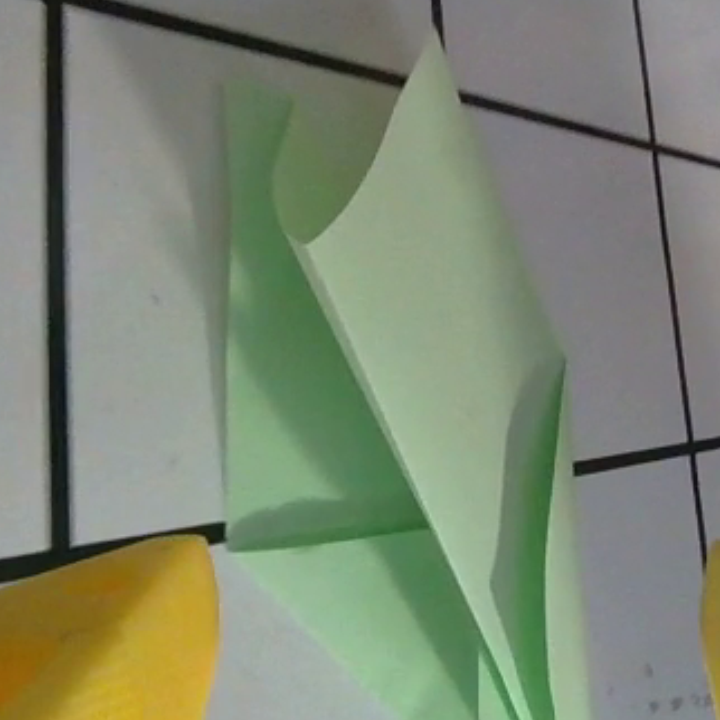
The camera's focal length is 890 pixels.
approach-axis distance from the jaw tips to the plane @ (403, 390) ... 9.3cm.
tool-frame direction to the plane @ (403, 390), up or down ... Down.
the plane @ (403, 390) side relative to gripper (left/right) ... Left.
